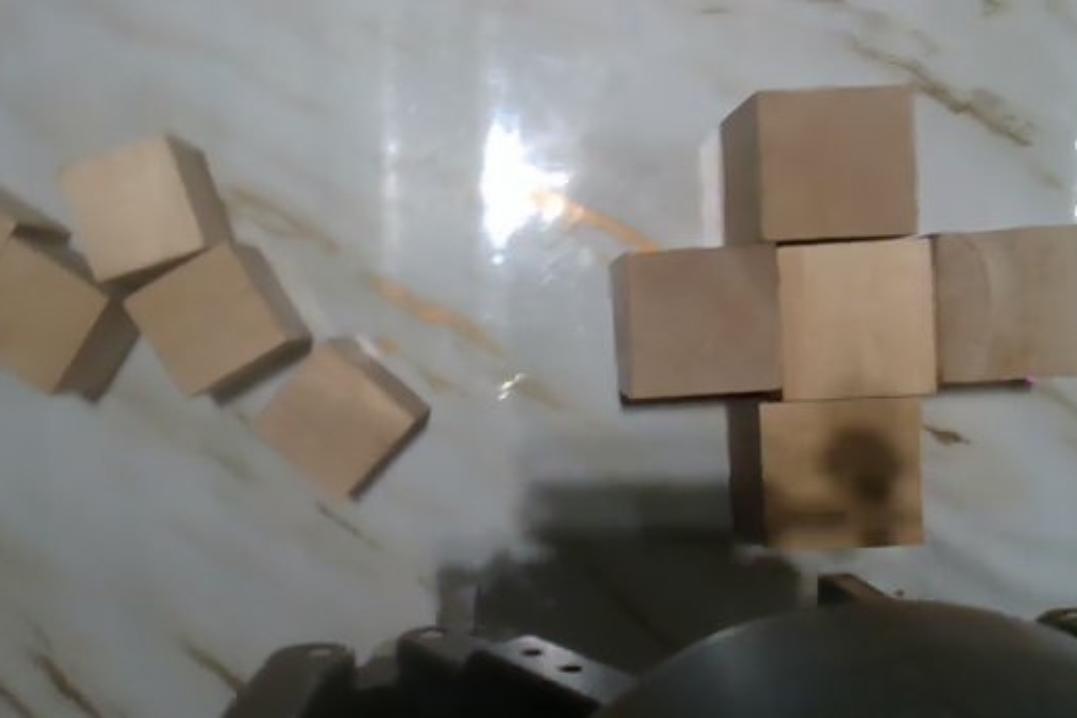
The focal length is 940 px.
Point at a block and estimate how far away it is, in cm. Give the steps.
Position in the image: (822, 142)
Endpoints: (722, 168), (913, 160)
Size in pixels = sqrt((913 - 722)^2 + (168 - 160)^2) = 191 px
True size ≈ 7.6 cm
Distance from the camera = focal length * true size / size in pixels = 940 * 7.6 / 191 = 37.4 cm
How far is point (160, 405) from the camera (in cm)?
43.4
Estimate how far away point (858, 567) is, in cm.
42.6
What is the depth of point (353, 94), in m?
0.42
